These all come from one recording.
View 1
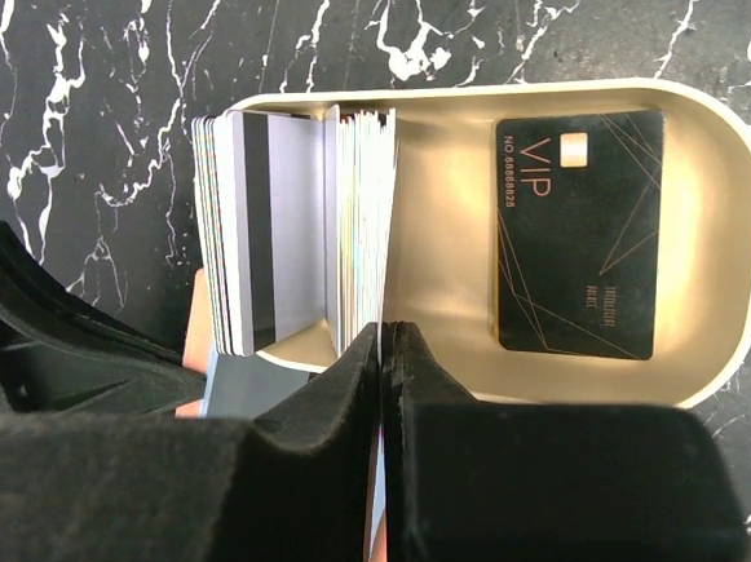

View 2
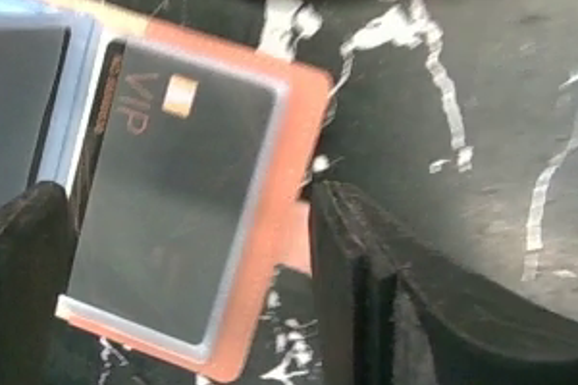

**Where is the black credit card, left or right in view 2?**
left

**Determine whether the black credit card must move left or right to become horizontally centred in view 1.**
left

